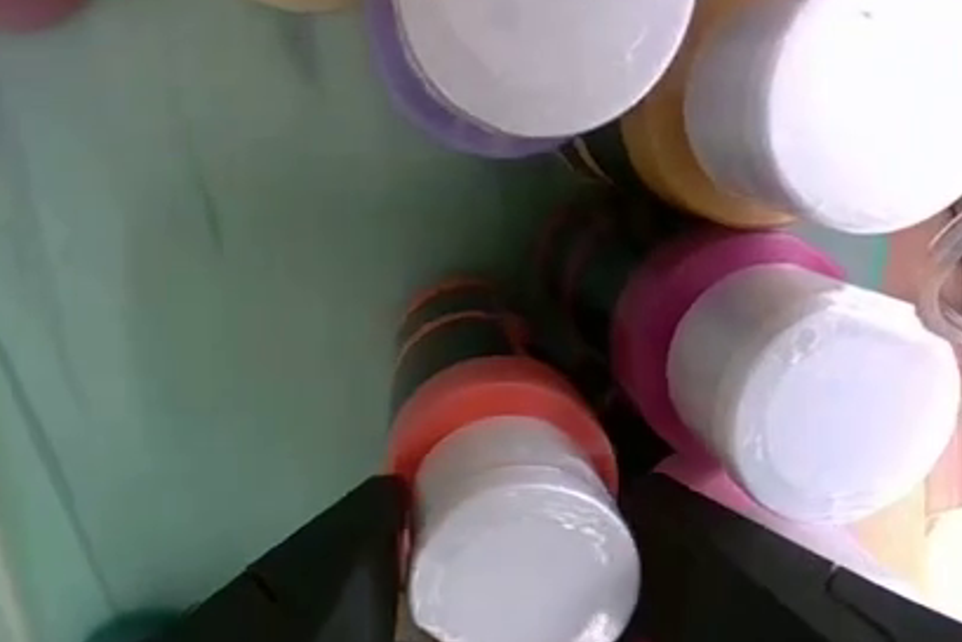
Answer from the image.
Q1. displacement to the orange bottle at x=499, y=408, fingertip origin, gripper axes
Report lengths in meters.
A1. 0.005 m left, 0.017 m up, 0.001 m back.

